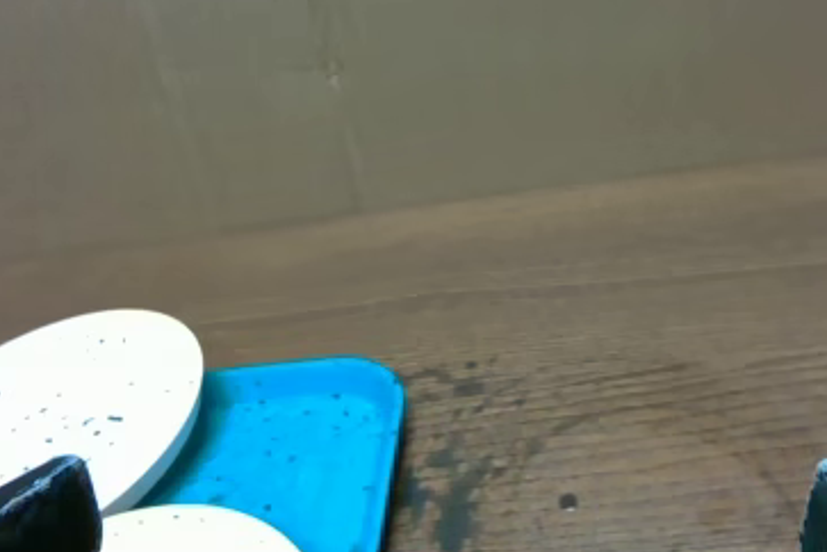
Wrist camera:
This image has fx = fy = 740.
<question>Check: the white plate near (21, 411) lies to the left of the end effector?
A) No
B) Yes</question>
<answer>B</answer>
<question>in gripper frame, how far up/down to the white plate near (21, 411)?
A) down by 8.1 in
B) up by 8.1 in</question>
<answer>A</answer>
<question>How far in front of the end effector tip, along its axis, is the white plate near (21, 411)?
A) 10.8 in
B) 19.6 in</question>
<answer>A</answer>
